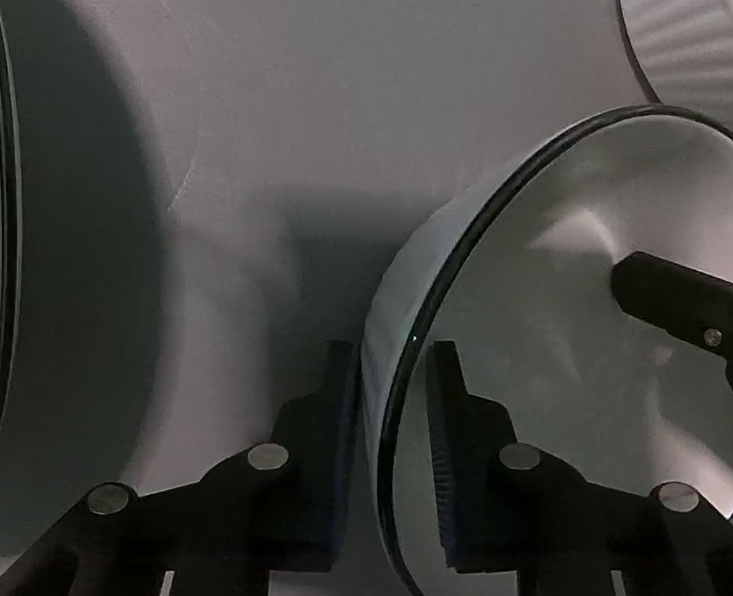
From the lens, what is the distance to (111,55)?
0.10 metres

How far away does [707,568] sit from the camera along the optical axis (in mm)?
52

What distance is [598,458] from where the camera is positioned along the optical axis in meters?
0.15

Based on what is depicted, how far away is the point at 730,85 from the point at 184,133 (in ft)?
0.44

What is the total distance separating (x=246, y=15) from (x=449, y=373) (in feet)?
0.31

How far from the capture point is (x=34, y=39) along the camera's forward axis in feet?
0.32

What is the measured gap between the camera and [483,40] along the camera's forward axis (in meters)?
0.13

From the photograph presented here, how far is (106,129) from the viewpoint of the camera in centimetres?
10.8

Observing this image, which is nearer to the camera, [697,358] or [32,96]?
[32,96]

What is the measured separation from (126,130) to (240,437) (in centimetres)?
8.2

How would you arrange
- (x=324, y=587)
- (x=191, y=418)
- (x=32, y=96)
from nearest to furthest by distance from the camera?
(x=32, y=96) < (x=191, y=418) < (x=324, y=587)

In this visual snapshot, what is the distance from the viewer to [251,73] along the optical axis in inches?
4.52

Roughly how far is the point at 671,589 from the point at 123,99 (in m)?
0.14

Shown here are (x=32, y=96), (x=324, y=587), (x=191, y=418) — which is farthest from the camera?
(x=324, y=587)

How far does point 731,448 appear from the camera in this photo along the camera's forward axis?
12.1 centimetres

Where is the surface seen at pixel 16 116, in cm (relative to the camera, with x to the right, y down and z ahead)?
(-8.5, -4.0, 9.9)

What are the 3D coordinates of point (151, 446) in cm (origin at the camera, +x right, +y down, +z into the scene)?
(-5.6, 4.0, 12.6)

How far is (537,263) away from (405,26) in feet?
0.23

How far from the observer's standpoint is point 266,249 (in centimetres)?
12.4

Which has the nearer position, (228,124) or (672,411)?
(228,124)

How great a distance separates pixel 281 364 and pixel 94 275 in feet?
0.17

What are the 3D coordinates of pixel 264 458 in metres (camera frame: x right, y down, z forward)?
(-0.016, 0.026, 0.080)

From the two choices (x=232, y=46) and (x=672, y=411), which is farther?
(x=672, y=411)
